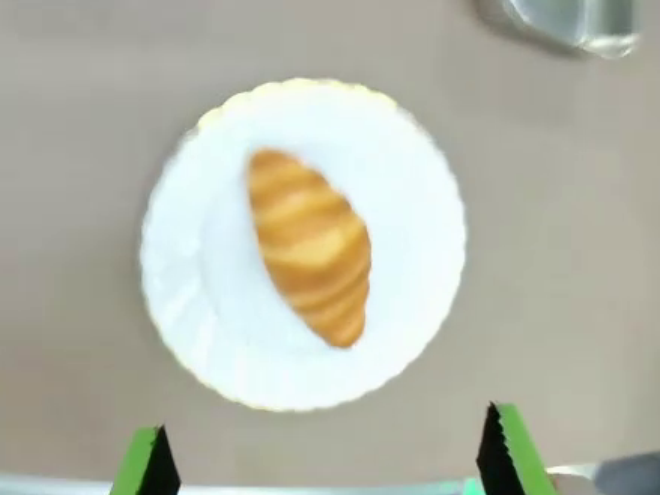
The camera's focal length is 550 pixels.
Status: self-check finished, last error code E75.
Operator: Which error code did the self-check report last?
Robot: The last error code reported was E75.
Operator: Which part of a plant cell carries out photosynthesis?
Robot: The chloroplast
Operator: What's the camera depth reading for point x=370, y=276?
Robot: 0.38m.
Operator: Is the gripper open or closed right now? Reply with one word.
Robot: Open
Operator: Which one is deeper in the image, point x=18, y=209 or point x=557, y=262?
Robot: Point x=557, y=262.
Operator: At what distance from the camera does point x=403, y=164 appear?
Robot: 0.37m.
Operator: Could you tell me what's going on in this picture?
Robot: A gripper with green-and-black fingertips is above a greyish-brown surface, where a golden-brown croissant sits on a white scalloped plate.
Operator: how far away is point x=139, y=98 from the camera in this shot
Robot: 0.32m.
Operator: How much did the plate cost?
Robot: I can't tell the plate's price from a photo.
